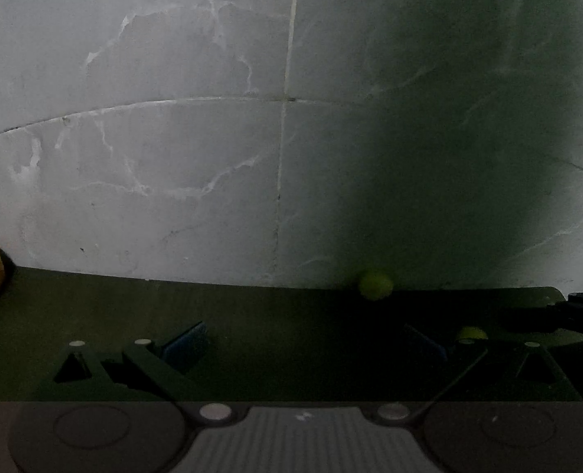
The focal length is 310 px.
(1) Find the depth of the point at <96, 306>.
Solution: roughly 20.5 centimeters
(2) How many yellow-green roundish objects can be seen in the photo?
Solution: two
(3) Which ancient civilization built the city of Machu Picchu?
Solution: the Inca
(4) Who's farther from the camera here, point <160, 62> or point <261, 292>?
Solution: point <261, 292>
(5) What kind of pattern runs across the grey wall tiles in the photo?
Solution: pale, marble-like veins
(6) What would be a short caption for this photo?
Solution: Robot gripper over a dark tabletop
